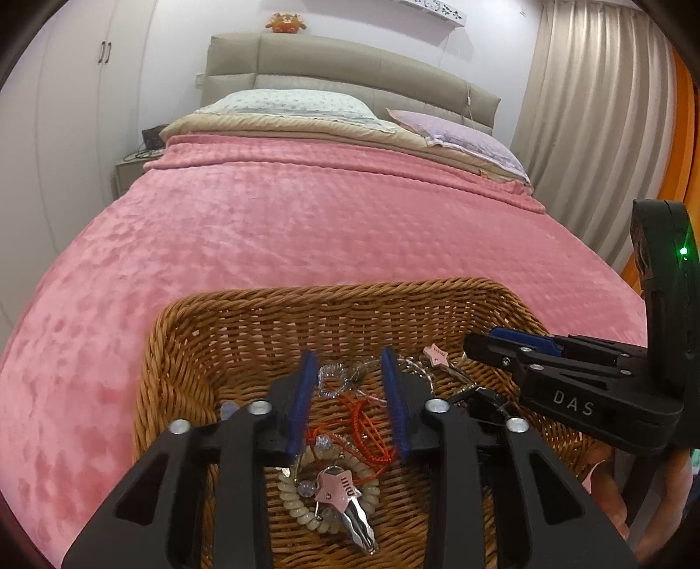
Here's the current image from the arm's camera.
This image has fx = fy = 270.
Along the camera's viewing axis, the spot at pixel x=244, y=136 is 29.7 inches out.
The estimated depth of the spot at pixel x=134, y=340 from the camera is 6.9 inches.
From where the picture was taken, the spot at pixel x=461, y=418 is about 2.7 inches away.
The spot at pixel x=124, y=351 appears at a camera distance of 6.4 inches.
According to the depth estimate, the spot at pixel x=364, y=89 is 47.2 inches from the camera.
